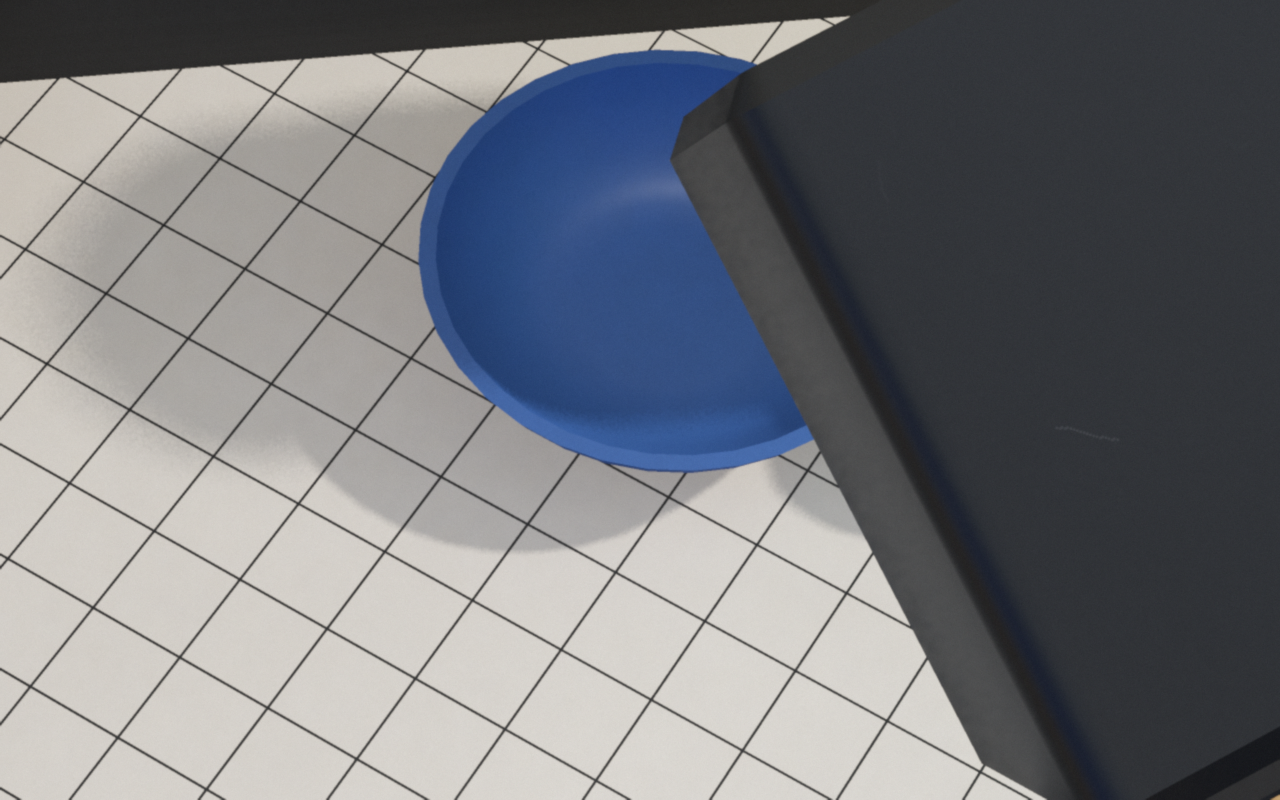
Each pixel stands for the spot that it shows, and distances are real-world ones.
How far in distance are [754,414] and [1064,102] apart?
1.214 feet

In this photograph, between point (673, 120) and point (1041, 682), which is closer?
point (1041, 682)

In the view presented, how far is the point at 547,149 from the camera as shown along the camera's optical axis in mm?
632

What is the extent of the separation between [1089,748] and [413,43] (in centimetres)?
42.8

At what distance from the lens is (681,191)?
2.093ft

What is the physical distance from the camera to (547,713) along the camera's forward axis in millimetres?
586

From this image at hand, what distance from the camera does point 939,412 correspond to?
0.243 meters

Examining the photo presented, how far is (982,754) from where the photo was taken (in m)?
0.282

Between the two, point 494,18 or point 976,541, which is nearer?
point 976,541

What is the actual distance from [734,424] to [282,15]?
0.377 feet

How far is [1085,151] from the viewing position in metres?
0.244

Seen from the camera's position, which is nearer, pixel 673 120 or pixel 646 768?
pixel 646 768

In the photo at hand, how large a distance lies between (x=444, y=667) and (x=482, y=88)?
0.121 meters

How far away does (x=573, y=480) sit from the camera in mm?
610

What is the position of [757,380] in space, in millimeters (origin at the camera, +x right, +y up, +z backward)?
(21, 3, -618)

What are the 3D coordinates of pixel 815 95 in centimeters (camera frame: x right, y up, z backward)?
(1.2, 2.1, -24.2)

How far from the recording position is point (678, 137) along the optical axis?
0.923 feet

